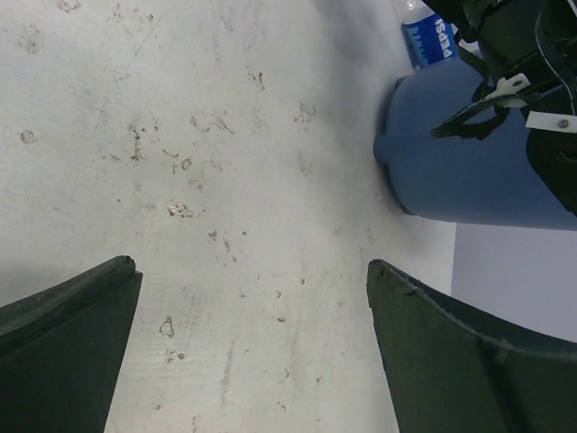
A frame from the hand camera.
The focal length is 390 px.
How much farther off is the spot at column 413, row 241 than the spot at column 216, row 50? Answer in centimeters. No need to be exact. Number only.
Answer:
31
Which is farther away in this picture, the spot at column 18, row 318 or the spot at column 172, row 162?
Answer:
spot at column 172, row 162
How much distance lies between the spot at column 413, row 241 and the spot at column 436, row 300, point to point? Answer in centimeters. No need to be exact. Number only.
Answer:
52
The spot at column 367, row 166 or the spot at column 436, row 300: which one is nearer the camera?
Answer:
spot at column 436, row 300
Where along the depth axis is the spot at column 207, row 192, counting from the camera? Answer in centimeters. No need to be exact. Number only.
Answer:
28
